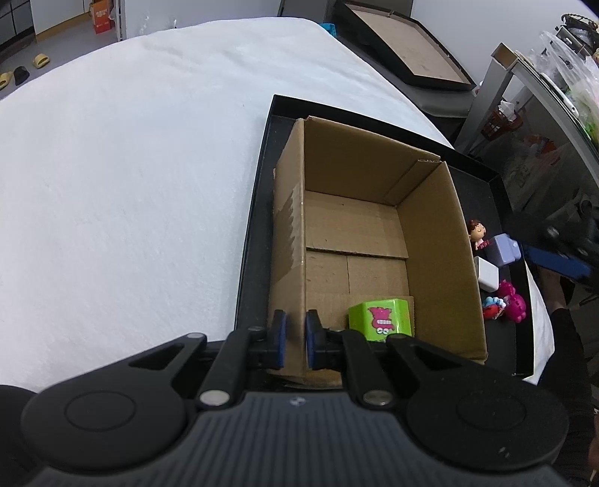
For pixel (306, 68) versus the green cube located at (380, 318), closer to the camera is the green cube located at (380, 318).
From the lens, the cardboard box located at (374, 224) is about 28 centimetres away.
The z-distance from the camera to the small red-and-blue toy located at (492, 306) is 28 centimetres.
